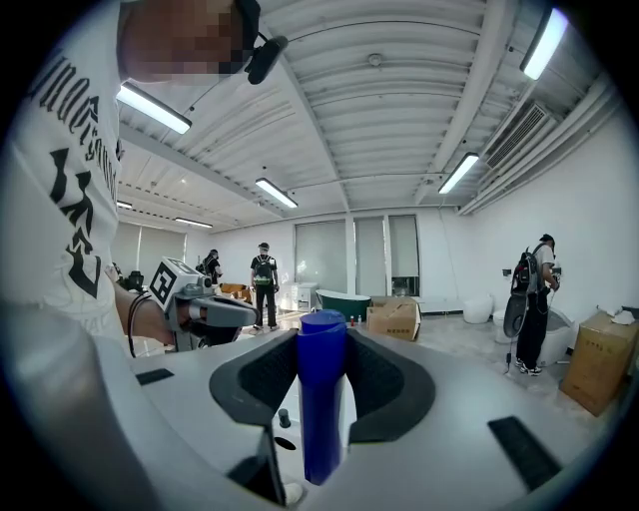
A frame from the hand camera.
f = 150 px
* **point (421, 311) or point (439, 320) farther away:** Point (421, 311)
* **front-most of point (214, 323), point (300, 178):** Point (214, 323)
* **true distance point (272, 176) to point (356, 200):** 2.20 metres
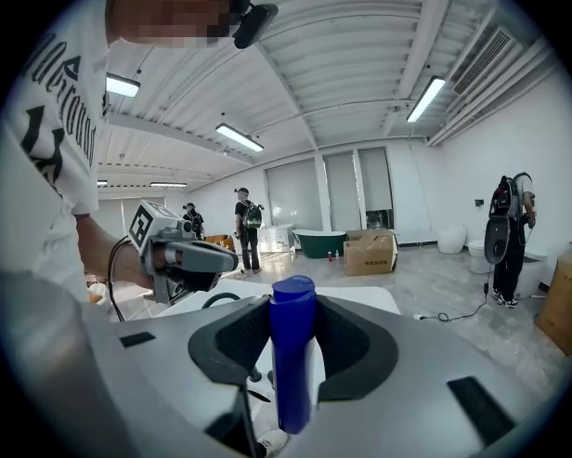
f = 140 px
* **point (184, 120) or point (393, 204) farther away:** Point (393, 204)
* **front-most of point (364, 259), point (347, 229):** Point (364, 259)
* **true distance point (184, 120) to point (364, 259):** 3.78 metres
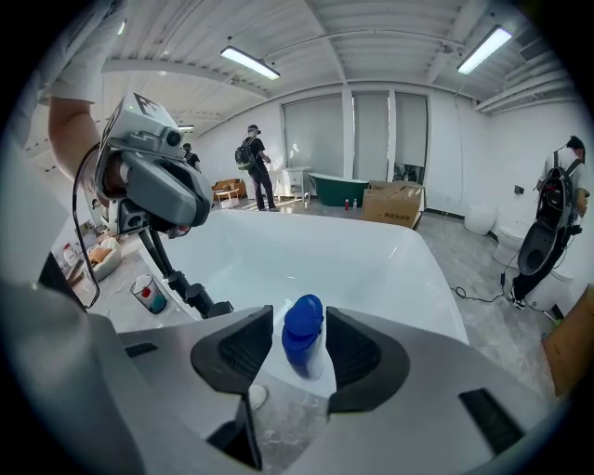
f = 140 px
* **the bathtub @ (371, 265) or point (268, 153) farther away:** Point (268, 153)
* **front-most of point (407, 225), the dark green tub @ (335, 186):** Point (407, 225)
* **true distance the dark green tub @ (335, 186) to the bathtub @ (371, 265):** 2.43 metres
